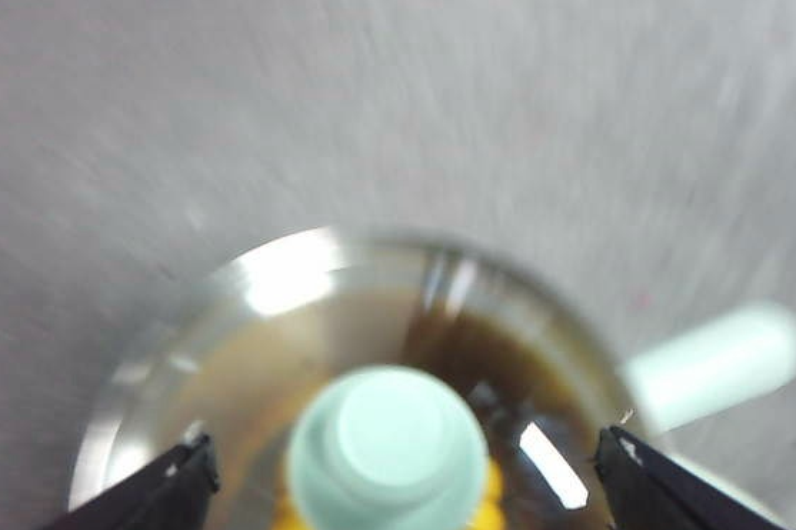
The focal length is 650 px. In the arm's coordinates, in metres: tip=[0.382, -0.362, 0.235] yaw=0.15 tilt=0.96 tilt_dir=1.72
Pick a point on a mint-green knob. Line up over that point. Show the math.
Mint-green knob: at (386, 469)
Going straight down, the gripper lands at: (412, 484)
Gap right in the picture ~ -0.006 m
Gap up in the picture ~ 0.003 m
Picture right, in the arm's axes = (cos(yaw), sin(yaw)) = (cos(0.15), sin(0.15)) = (0.989, 0.149)
Picture up, in the arm's axes = (-sin(yaw), cos(yaw)) = (-0.149, 0.989)
Move = gap right * picture right + gap up * picture up = -0.006 * (0.989, 0.149) + 0.003 * (-0.149, 0.989) = (-0.006, 0.002) m
Goal = tip + move = (0.382, -0.362) + (-0.006, 0.002) = (0.376, -0.360) m
Distance to move = sqrt((-0.006)**2 + 0.002**2) = 0.006 m
Already lined up (within 0.02 m)? 0.006 < 0.02, so yes
